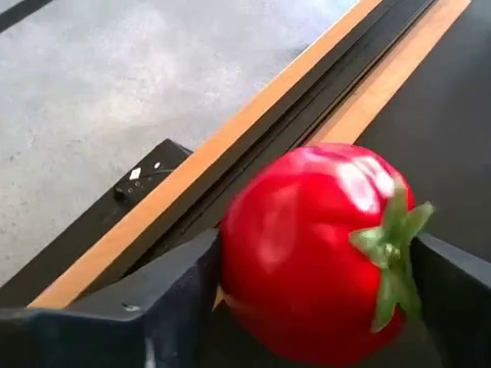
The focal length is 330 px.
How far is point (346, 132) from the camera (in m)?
0.154
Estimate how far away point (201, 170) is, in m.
0.134
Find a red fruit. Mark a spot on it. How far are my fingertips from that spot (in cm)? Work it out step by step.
Where the fingertips would meet: pixel (319, 245), depth ≈ 11.0 cm
Red fruit: pixel (318, 286), depth ≈ 7.3 cm
Forward = object depth - fingertip depth = 7.3 - 11.0 = -3.7 cm
Right of the fingertips ≈ -0.3 cm
Down from the fingertips ≈ 0.3 cm
Distance = sqrt(forward^2 + right^2 + down^2) = sqrt((-3.7)^2 + (-0.3)^2 + 0.3^2) = 3.7 cm
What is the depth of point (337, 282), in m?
0.073
